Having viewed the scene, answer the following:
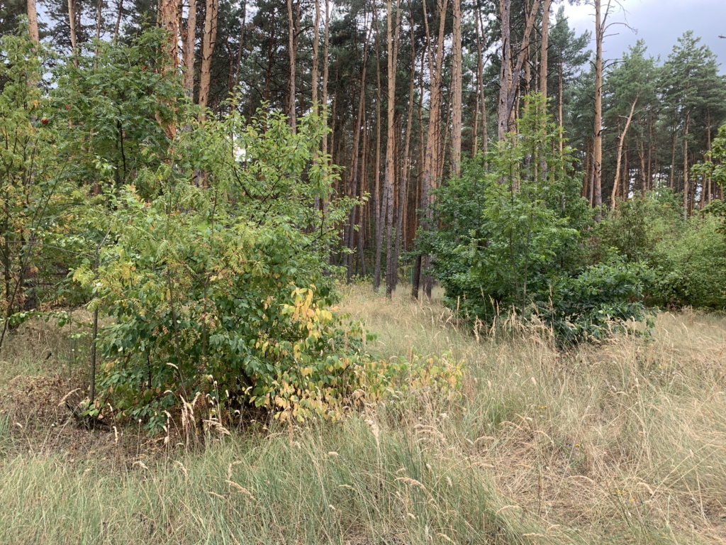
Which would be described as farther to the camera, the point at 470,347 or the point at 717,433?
the point at 470,347

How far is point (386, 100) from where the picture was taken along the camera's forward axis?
20.7m

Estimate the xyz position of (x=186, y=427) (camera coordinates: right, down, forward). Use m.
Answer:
(-1.33, 1.17, 2.92)

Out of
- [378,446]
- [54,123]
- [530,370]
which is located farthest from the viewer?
[54,123]

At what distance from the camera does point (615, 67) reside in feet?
84.2

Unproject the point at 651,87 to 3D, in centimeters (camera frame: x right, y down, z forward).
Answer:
(1791, -1145, 2398)

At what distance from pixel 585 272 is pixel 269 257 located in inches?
187

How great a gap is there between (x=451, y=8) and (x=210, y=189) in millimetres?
15382

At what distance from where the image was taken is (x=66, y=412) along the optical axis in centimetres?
362

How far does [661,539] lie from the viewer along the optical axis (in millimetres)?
1758

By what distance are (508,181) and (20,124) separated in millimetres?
6081

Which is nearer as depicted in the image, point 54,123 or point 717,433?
point 717,433

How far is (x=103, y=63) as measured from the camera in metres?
4.86

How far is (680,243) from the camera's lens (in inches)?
417

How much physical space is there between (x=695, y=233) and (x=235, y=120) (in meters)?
12.9

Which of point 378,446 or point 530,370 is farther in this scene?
point 530,370

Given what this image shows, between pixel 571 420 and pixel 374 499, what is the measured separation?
1.77m

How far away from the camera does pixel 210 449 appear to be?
9.25ft

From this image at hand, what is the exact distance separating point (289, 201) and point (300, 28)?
48.8ft

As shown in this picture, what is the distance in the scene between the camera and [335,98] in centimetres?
2069

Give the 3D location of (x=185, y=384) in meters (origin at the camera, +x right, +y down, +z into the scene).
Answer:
(-1.46, 0.92, 3.19)

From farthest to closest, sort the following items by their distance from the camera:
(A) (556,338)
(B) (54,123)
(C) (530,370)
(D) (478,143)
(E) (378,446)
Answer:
(D) (478,143) > (A) (556,338) > (B) (54,123) > (C) (530,370) > (E) (378,446)

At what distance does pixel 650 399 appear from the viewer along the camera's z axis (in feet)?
11.6
